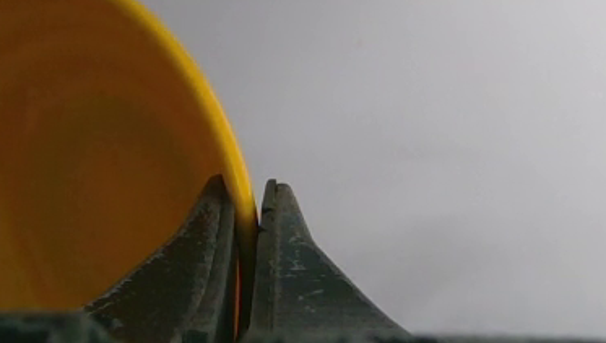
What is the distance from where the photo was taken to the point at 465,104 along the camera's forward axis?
60.3cm

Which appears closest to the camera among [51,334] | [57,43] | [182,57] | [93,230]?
[51,334]

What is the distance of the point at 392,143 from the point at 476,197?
0.096m

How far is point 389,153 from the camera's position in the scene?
602 mm

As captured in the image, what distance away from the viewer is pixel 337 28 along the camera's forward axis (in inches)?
22.18

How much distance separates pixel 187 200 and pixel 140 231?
18mm

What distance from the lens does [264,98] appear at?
56.9 cm

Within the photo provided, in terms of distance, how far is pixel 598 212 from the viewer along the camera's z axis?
666 millimetres

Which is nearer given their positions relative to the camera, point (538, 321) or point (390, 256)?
point (390, 256)

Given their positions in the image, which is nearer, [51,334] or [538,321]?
[51,334]

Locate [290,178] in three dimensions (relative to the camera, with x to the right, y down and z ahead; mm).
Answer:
(-11, 5, 592)

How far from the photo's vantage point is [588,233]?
0.670m

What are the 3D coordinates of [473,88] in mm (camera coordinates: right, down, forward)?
(146, -72, 600)

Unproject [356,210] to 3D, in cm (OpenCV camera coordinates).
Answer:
(4.6, 3.3, 61.2)

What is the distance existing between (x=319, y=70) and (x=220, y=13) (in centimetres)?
9.3

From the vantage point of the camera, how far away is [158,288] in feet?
0.287

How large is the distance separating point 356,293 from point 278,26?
0.485 meters

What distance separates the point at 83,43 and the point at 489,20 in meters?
0.480

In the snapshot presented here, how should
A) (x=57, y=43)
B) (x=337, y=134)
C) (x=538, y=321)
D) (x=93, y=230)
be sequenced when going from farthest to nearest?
1. (x=538, y=321)
2. (x=337, y=134)
3. (x=93, y=230)
4. (x=57, y=43)

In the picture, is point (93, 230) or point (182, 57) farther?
point (93, 230)

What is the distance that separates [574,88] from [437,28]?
0.142 metres

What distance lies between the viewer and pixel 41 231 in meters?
0.189

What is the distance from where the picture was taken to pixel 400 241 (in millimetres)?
629
